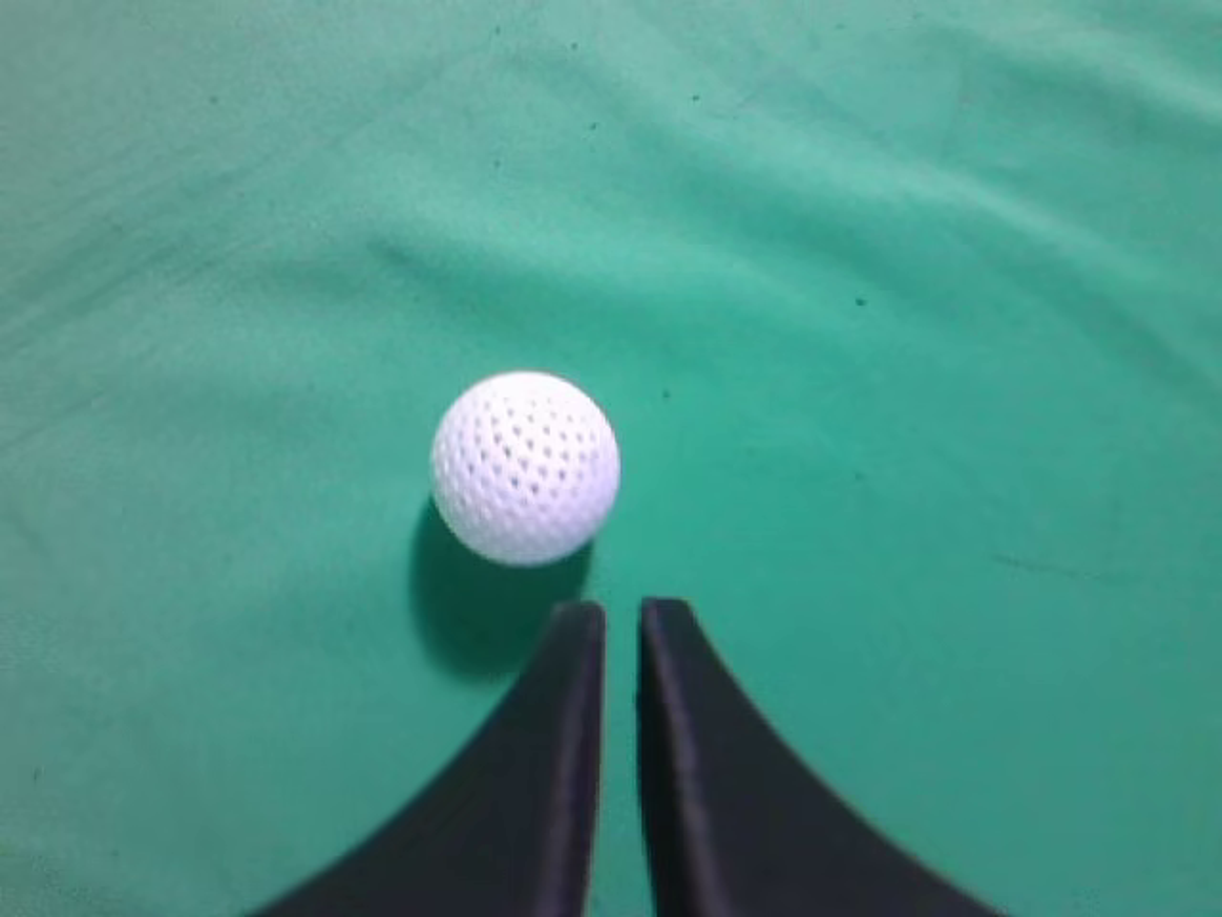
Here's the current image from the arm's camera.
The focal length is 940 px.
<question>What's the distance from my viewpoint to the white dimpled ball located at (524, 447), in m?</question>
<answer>I'd estimate 0.184 m.</answer>
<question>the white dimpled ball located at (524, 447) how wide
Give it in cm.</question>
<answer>Somewhere near 3.8 cm.</answer>
